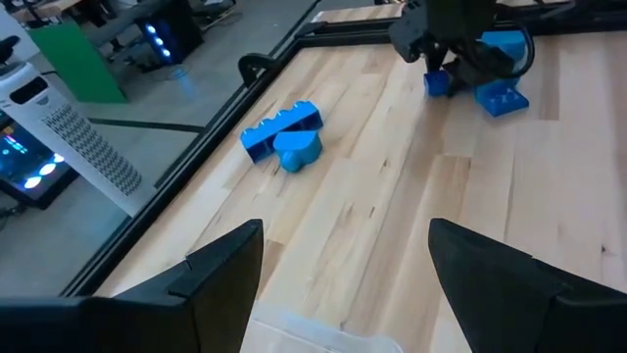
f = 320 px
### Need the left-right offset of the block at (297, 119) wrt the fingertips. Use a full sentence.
The left/right displacement of the block at (297, 119) relative to the tool tip is 4.1 centimetres left.

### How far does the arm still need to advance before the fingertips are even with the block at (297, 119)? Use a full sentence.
In the pointing direction, the distance still to close between the jaws and the block at (297, 119) is 39.3 centimetres.

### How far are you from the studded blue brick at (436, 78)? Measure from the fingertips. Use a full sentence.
Measured at the fingertips, my distance to the studded blue brick at (436, 78) is 43.6 centimetres.

